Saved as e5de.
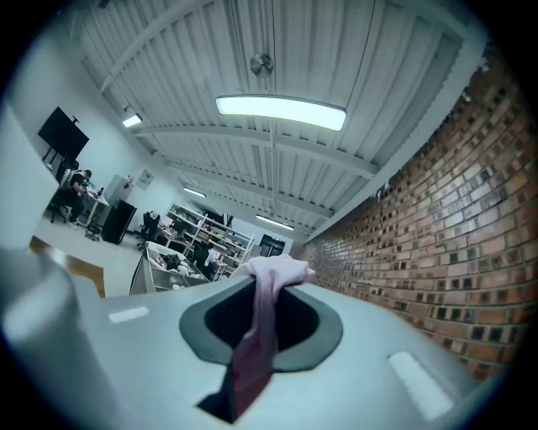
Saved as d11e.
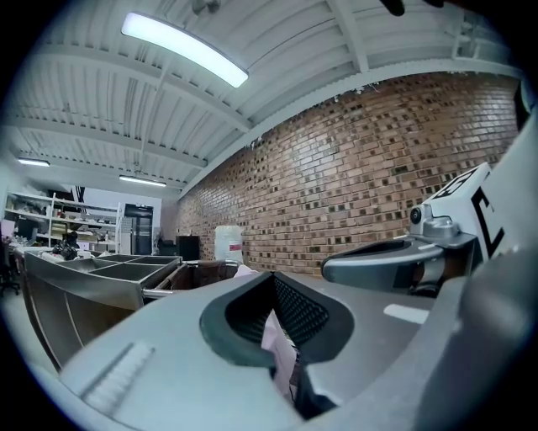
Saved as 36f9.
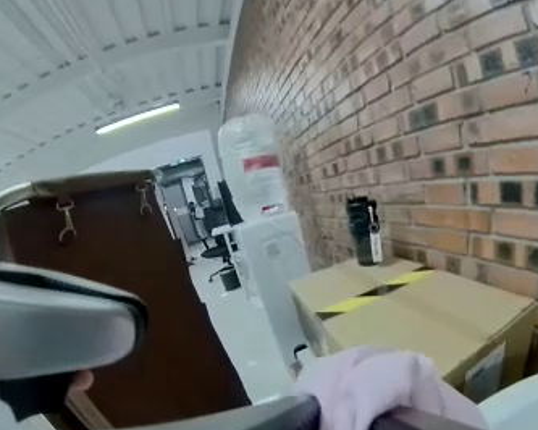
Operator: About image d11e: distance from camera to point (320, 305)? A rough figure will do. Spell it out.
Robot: Six centimetres.
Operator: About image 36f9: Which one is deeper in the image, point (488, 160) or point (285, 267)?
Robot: Point (285, 267).
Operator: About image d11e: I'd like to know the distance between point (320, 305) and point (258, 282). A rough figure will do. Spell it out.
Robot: Four centimetres.
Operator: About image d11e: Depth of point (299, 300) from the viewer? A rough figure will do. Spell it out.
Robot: Seven centimetres.
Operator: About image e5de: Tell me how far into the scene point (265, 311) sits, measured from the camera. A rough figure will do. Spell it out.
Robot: Nine centimetres.
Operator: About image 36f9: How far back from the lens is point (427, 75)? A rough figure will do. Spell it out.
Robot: Fifty-eight centimetres.
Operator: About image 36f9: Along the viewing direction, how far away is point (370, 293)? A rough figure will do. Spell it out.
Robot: Fifty-nine centimetres.
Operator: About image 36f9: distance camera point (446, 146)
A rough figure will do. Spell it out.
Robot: Fifty-seven centimetres.
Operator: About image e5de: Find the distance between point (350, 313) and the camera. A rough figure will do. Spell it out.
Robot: Five centimetres.
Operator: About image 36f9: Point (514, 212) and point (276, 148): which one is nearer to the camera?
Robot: Point (514, 212).
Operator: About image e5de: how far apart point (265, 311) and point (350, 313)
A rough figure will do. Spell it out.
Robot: Six centimetres.
